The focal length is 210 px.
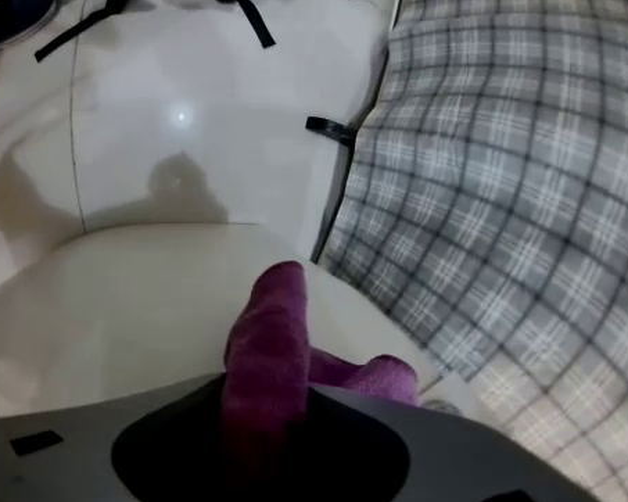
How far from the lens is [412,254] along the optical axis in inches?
14.16

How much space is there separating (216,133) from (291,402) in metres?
0.420

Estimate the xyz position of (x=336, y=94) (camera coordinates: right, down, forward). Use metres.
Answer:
(0.059, -0.337, 0.413)

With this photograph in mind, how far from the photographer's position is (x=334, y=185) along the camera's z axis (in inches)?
19.87

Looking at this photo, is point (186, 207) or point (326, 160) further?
point (326, 160)

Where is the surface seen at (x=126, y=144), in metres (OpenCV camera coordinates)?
(-0.313, -0.200, 0.260)

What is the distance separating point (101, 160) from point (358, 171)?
50.4 centimetres

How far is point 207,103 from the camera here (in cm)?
30.7

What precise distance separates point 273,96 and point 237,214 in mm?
247

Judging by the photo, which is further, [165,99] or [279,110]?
[279,110]

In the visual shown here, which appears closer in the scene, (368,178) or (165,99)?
(165,99)

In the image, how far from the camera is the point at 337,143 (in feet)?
1.524

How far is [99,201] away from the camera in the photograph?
26.3 centimetres

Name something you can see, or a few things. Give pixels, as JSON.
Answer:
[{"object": "purple cloth", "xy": [272, 345]}]

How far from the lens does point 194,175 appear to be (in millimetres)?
344

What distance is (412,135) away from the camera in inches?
13.50

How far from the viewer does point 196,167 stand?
1.115 ft

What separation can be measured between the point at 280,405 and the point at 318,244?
1.621 ft
